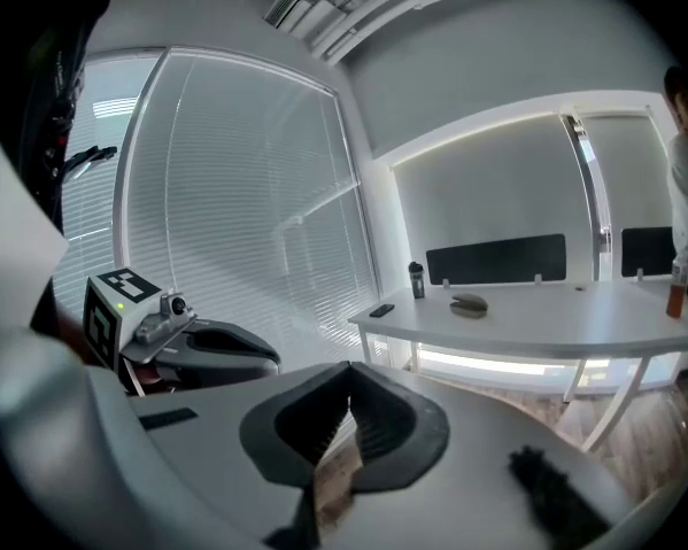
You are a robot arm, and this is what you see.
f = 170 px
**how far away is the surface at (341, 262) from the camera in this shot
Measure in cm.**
98.2 cm.

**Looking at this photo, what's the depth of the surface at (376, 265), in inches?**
44.6 in.

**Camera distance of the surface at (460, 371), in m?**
1.065 m.

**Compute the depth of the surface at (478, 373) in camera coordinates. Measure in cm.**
96.8 cm.

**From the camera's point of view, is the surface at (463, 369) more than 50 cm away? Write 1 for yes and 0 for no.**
1

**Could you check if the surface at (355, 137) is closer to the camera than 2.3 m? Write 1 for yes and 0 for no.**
1

